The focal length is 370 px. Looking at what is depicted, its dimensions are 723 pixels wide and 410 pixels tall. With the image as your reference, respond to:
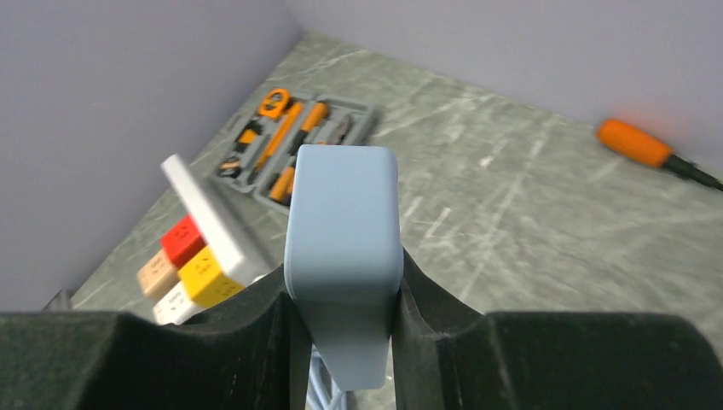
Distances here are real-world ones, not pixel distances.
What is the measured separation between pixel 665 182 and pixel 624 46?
0.136 m

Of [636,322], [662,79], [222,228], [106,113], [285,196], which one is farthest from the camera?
[106,113]

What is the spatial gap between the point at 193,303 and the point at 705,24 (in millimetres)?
559

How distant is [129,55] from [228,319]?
0.706 m

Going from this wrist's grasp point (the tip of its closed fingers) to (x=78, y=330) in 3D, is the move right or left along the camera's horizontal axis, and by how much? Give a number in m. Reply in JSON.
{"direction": "left", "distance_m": 0.020}

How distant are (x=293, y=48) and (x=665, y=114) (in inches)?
25.24

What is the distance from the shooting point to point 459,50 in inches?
18.08

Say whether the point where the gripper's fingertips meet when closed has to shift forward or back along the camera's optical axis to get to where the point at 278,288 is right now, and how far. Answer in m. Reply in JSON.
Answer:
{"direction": "back", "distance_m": 0.054}

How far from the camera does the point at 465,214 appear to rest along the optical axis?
1.377ft

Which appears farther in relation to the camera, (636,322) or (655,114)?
(655,114)

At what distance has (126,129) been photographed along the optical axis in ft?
2.156

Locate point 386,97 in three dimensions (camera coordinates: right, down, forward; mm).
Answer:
(28, -160, 564)

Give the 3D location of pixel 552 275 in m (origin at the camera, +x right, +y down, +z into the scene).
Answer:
(0.176, 0.069, 0.351)

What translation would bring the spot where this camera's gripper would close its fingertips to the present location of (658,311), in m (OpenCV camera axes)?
(0.246, 0.071, 0.153)

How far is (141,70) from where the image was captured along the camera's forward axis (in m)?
0.631

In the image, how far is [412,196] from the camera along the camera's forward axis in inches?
18.16

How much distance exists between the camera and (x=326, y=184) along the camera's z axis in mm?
101

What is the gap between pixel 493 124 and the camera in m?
0.457

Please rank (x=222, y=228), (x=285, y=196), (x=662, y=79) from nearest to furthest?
(x=662, y=79) → (x=222, y=228) → (x=285, y=196)

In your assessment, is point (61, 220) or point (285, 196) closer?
point (285, 196)

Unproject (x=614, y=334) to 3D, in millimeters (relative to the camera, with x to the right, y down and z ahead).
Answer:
(22, 12, 32)

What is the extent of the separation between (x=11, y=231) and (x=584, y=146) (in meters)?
0.874

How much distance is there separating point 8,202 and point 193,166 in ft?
0.937

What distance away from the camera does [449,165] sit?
458 millimetres

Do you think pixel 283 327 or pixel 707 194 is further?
pixel 707 194

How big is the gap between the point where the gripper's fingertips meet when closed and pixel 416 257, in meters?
0.283

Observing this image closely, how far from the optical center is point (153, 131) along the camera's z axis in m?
0.687
